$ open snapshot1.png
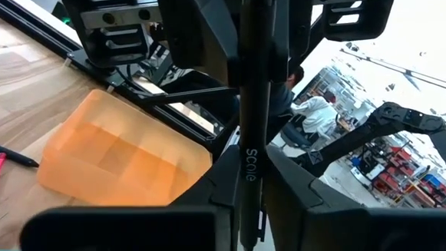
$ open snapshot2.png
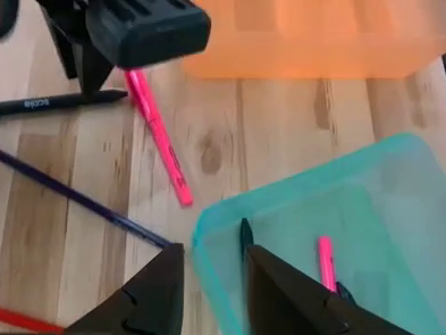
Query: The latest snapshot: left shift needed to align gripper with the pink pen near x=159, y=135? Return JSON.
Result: {"estimate": true}
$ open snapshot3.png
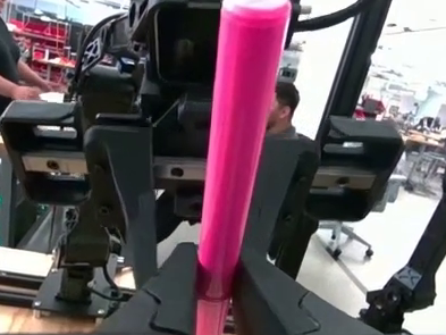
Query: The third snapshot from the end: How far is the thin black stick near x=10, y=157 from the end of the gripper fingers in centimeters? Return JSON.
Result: {"estimate_cm": 36.2}
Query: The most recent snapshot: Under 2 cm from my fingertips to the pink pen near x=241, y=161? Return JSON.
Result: {"estimate": false}
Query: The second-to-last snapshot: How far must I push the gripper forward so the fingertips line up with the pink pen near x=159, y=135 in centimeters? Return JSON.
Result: {"estimate_cm": 20.4}
